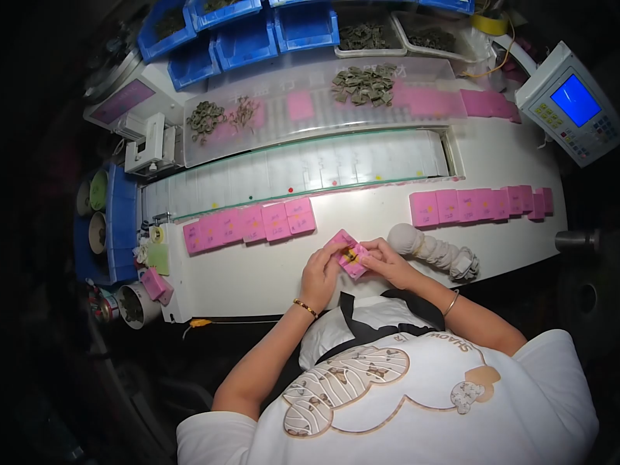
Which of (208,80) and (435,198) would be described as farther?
(208,80)

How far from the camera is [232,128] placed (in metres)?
0.44

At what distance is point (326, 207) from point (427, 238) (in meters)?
0.23

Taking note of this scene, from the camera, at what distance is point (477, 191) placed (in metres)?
0.44

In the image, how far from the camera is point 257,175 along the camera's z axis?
525 millimetres

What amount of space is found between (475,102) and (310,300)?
639 millimetres

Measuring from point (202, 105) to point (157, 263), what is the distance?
39.6cm

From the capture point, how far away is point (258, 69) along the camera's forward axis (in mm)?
536

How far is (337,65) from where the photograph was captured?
408mm

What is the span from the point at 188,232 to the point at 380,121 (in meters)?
0.53

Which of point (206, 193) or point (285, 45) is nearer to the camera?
point (285, 45)

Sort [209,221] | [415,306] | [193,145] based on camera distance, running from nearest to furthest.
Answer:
[415,306]
[193,145]
[209,221]

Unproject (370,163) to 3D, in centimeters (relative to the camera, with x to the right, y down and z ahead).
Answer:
(13.2, -15.2, 49.5)

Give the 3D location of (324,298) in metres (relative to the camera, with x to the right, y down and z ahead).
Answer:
(0.025, 0.119, 0.415)

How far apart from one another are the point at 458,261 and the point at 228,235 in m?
0.50

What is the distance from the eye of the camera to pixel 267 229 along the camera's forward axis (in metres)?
0.50

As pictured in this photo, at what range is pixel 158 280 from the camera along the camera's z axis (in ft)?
1.59

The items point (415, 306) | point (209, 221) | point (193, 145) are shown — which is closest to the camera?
point (415, 306)

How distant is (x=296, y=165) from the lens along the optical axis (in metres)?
0.51

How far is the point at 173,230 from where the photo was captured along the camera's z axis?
21.89 inches

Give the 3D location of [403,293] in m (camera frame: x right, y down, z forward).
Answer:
(0.173, 0.114, 0.410)

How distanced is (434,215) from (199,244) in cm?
53.3

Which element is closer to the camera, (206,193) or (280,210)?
(280,210)
